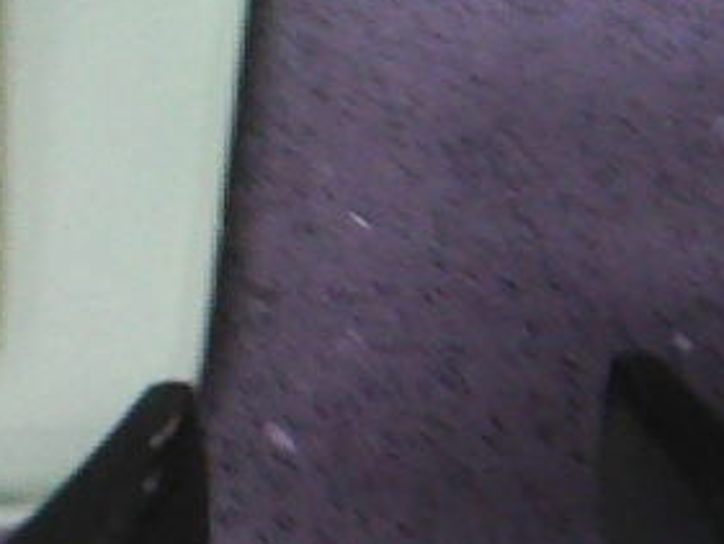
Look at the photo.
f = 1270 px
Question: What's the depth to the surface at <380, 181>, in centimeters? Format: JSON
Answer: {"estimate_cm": 27.6}

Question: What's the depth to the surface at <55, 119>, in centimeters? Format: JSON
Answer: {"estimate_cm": 27.2}

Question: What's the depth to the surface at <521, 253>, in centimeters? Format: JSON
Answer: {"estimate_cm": 27.4}

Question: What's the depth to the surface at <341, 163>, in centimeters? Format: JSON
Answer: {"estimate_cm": 27.6}

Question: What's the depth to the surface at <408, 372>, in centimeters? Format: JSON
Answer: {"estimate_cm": 26.8}

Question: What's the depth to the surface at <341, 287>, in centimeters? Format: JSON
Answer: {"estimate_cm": 27.1}

